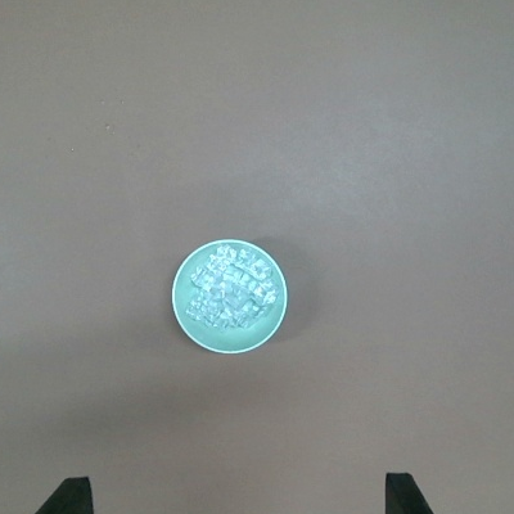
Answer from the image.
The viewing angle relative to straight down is 3°.
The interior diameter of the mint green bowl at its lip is 125 millimeters.
